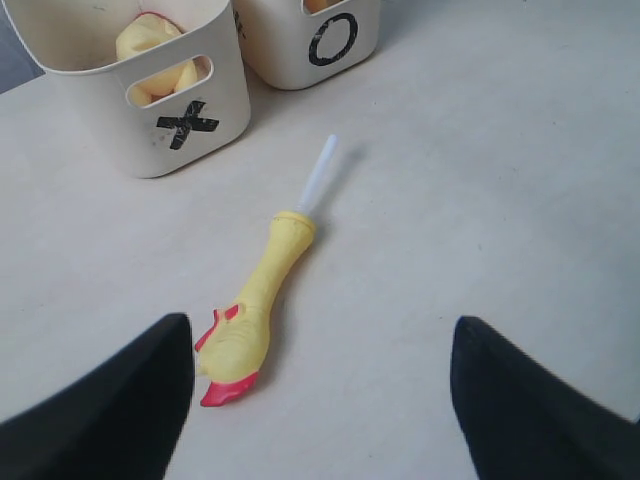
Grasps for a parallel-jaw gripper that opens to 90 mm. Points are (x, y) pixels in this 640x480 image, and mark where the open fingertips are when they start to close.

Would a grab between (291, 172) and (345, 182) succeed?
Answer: Yes

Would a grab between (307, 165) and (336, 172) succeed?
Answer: Yes

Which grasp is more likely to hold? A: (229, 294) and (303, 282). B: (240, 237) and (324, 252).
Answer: A

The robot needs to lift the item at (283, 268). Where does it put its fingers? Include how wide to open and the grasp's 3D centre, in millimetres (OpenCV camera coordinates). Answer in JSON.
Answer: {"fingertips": [[212, 298], [300, 320]], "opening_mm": 80, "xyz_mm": [-53, 76, 409]}

